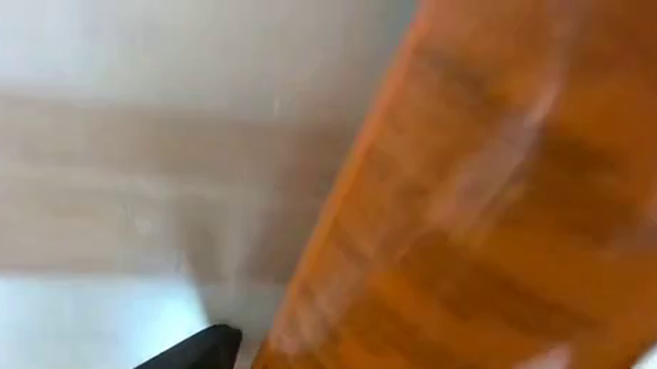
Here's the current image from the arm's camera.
(1) Find the depth of the orange tube at [461, 284]. Round it.
Solution: By my estimate, the orange tube at [461, 284] is 0.06 m from the camera.
(2) vertical offset, wrist-cam image, gripper line to the orange tube at [461, 284]
Round it.
Solution: In the wrist view, the vertical jog that puts the tool tip in line with the orange tube at [461, 284] is 0.03 m up.
(3) Left/right offset of the orange tube at [461, 284] with respect to the end effector? Round it.
Solution: The lateral move that lines the hand up with the orange tube at [461, 284] is 0.01 m to the right.
